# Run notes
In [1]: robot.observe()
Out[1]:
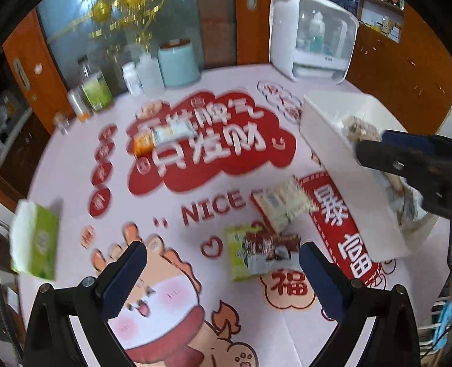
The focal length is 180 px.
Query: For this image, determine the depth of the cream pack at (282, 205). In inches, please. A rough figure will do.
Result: 10 inches
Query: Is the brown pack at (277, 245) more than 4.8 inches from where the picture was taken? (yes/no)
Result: yes
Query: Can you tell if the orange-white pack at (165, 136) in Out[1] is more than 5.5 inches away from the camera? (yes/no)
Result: yes
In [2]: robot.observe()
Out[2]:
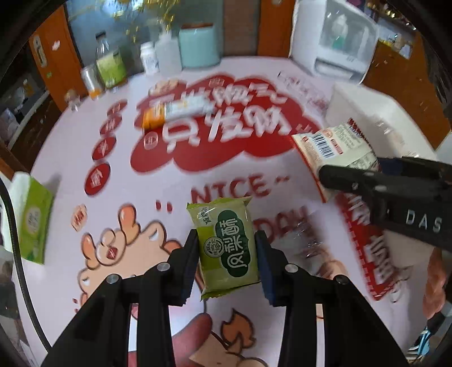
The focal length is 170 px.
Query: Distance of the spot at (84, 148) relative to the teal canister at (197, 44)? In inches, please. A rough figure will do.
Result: 14 inches
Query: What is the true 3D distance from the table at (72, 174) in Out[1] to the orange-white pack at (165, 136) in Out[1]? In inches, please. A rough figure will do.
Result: 10 inches
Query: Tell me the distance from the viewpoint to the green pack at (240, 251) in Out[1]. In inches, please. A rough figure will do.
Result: 8 inches
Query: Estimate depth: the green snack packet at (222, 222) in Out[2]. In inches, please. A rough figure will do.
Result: 4 inches
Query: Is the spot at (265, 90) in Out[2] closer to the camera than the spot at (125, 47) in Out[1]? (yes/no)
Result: yes
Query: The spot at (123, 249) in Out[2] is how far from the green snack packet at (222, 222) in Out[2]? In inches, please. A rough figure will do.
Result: 5 inches
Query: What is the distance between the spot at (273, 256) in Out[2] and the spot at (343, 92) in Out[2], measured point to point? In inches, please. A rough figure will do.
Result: 11 inches
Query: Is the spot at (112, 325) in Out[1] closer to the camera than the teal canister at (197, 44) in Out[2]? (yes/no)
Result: yes
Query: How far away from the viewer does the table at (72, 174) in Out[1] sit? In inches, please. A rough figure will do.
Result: 12 inches
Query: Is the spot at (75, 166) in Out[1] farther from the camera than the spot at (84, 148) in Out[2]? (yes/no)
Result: yes
